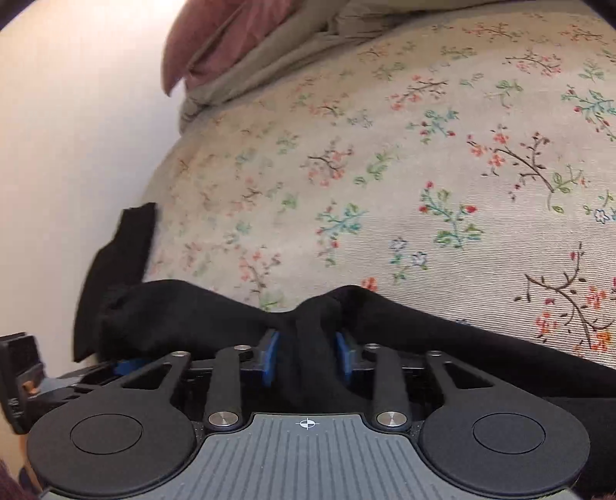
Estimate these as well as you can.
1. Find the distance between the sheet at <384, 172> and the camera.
18.6 centimeters.
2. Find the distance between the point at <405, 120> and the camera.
19.2 centimeters.
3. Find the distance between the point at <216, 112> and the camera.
63.3 centimeters.
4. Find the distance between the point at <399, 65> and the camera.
22.9 centimeters.
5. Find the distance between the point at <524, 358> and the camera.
7.5 centimeters.
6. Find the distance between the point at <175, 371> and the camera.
7.4 centimeters.
